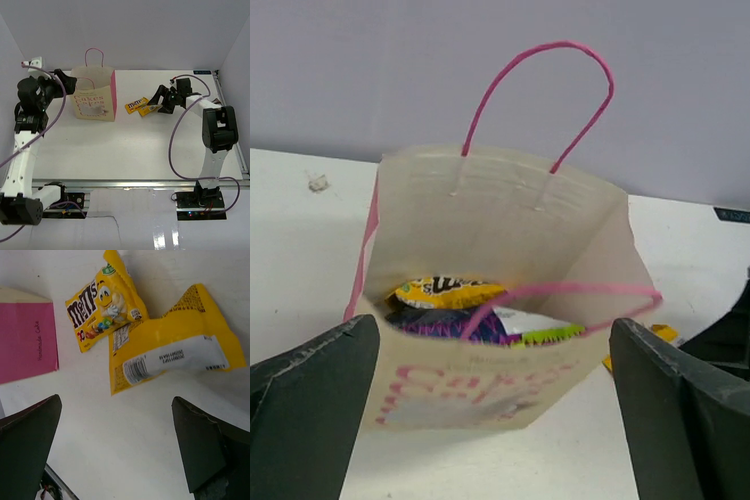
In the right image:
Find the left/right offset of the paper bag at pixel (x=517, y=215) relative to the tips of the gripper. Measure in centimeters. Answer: Taken left-right from the claw, the paper bag at pixel (x=517, y=215) is located 1.2 centimeters to the right.
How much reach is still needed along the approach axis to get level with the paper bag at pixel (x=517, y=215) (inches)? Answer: Looking down the gripper's axis, the fingertips are behind the paper bag at pixel (x=517, y=215) by 8.4 inches.
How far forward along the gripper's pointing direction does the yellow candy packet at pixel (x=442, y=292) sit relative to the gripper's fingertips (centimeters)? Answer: In the pointing direction, the distance still to close between the jaws and the yellow candy packet at pixel (x=442, y=292) is 18.7 centimeters.
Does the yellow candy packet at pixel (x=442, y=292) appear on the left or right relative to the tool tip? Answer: From the hand's current position, the yellow candy packet at pixel (x=442, y=292) is to the left.
